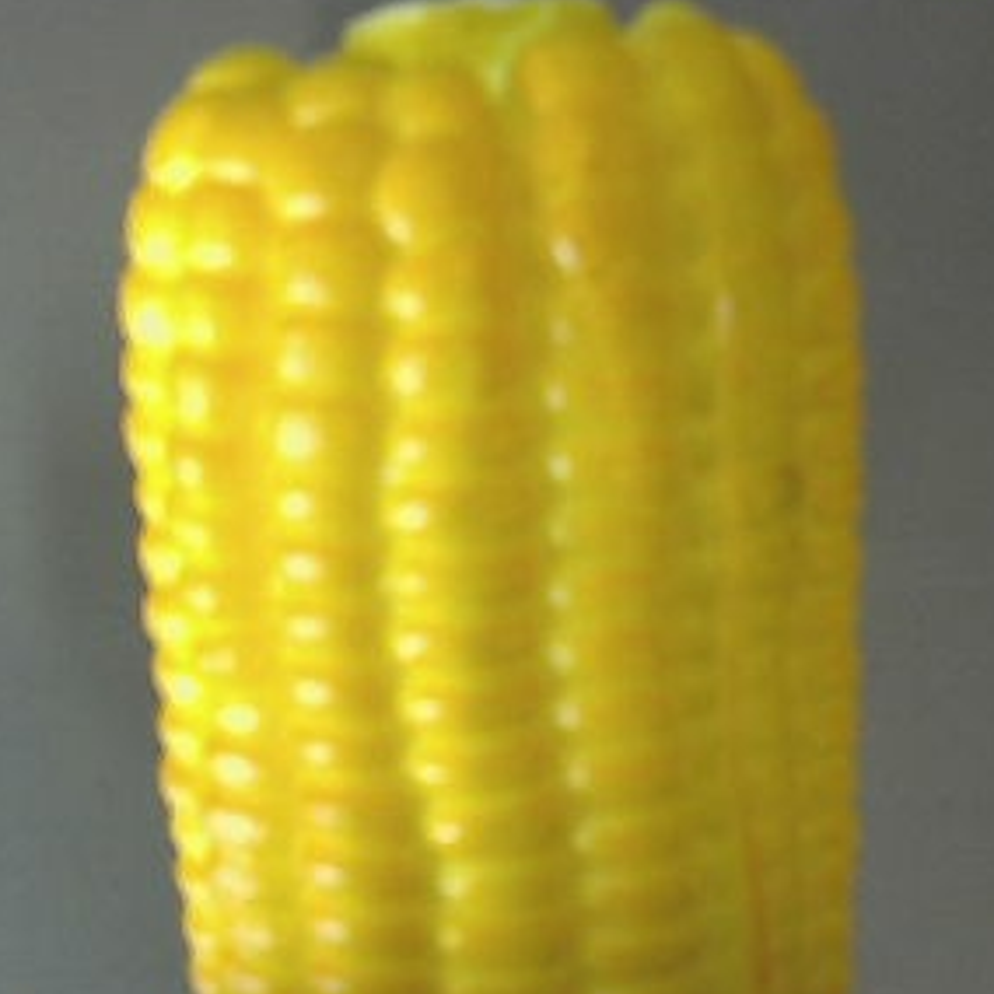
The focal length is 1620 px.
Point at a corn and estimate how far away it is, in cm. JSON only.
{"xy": [491, 355], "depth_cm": 9.2}
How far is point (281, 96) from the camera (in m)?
0.097
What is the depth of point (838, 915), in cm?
11.3
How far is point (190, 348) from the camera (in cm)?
9.8
